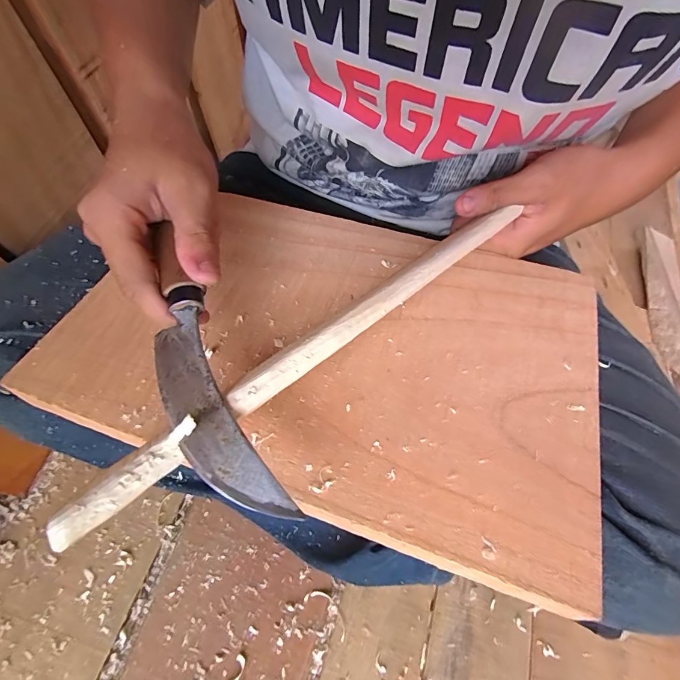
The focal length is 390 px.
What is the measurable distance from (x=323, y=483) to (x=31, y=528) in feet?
1.227

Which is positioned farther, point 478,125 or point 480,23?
point 478,125

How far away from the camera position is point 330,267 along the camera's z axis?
0.924ft

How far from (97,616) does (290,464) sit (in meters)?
0.316

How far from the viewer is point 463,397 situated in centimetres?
22.3

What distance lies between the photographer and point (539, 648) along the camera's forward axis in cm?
36.3

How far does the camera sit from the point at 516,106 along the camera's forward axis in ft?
0.719

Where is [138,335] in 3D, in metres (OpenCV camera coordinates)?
(-0.125, -0.003, 0.252)

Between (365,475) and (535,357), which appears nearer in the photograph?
(365,475)

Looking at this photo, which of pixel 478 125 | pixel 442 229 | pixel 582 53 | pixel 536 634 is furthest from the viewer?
pixel 536 634

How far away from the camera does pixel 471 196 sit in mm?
254

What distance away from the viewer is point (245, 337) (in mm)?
252

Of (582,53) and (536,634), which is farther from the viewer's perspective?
(536,634)

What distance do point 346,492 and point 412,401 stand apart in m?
0.061

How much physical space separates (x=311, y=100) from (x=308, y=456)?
258 millimetres

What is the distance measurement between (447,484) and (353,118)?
0.255 meters

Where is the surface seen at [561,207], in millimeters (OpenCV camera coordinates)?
(144, -87, 247)

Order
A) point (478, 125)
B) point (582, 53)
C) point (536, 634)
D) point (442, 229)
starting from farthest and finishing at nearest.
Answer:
point (536, 634)
point (442, 229)
point (478, 125)
point (582, 53)

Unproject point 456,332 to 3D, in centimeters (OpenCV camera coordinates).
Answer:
(7.5, -0.5, 24.8)

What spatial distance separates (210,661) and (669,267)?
714 mm

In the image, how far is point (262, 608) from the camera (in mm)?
381

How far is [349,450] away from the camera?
209mm

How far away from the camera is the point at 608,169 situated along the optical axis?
239 millimetres
